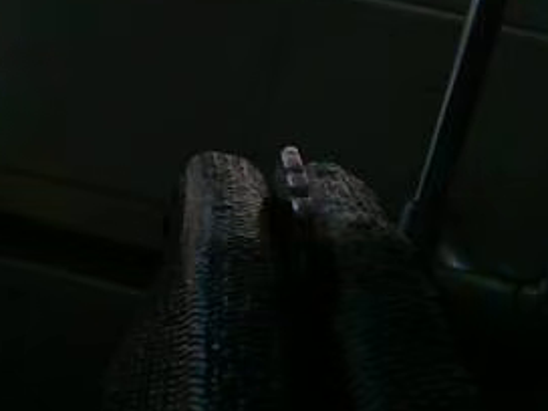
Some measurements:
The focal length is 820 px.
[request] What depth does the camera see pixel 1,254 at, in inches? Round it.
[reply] Around 19 in.
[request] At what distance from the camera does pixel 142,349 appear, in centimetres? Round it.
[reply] Around 7 cm.
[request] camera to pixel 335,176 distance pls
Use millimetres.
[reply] Around 100 mm.
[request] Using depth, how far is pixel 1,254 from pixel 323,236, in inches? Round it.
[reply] Around 17 in.
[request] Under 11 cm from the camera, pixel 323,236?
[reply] Yes.
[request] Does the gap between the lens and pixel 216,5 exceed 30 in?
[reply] No.
